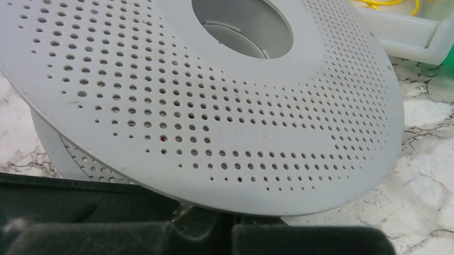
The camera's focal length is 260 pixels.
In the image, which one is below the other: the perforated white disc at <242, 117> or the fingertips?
the fingertips
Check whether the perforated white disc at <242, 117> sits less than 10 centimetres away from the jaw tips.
yes
